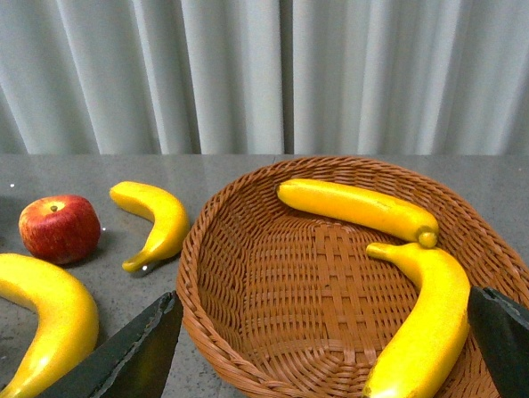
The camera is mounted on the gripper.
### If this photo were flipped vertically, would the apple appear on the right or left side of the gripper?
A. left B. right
A.

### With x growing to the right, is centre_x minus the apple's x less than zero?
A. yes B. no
B.

